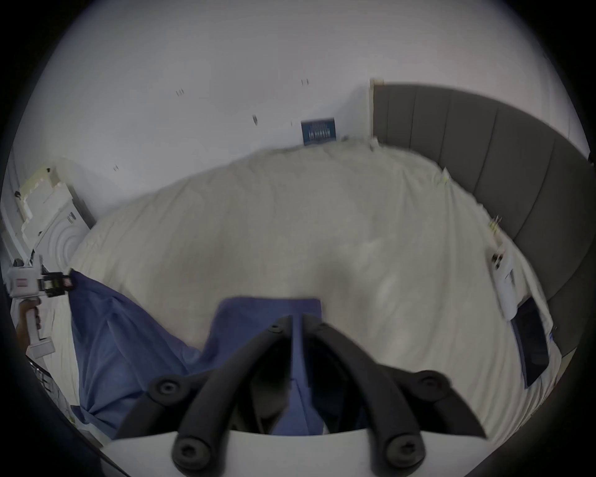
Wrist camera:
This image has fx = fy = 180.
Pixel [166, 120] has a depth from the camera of 609 millimetres.
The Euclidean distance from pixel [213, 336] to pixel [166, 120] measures 1032 millimetres.
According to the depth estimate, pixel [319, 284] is 249 millimetres from the camera.
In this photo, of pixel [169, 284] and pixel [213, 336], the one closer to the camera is pixel [213, 336].
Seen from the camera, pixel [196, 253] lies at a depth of 334 millimetres.
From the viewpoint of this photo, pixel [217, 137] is 750 millimetres away.
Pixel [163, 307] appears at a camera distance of 249 millimetres.
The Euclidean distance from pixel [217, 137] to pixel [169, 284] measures 788 millimetres.
